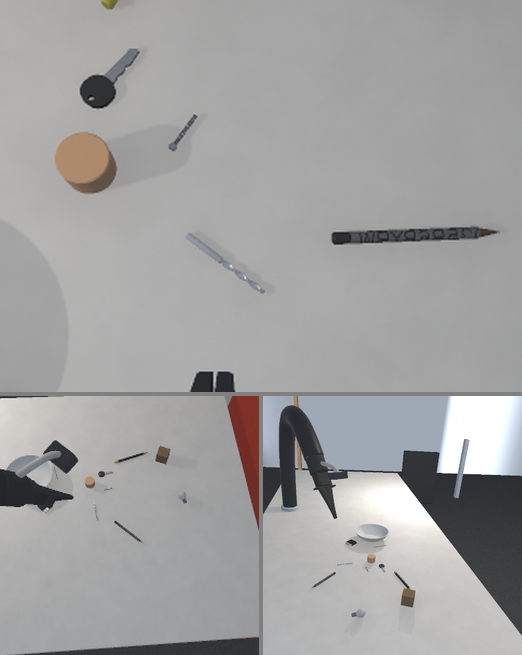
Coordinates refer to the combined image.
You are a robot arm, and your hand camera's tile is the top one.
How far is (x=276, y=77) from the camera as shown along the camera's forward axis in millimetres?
353

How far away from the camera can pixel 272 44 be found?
1.180 feet

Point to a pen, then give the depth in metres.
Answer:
[410, 235], 0.325 metres

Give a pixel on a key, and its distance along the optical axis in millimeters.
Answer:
(105, 82), 336 millimeters

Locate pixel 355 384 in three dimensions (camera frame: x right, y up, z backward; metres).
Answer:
(0.056, -0.112, -0.304)

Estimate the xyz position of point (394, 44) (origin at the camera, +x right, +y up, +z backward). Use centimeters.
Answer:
(9.3, 10.6, -36.9)

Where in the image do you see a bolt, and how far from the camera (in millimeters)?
[174,145], 329 millimeters

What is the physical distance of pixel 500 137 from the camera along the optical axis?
358 millimetres

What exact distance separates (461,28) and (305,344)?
249 millimetres

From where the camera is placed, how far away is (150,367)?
0.296 metres

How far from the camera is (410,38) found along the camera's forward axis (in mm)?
372

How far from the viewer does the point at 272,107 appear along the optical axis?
34.7cm

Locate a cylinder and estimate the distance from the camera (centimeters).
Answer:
(85, 163), 30.1 centimeters

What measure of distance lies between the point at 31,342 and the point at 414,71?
30.1cm

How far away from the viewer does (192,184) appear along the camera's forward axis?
1.075 feet

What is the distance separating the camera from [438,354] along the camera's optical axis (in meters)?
0.314
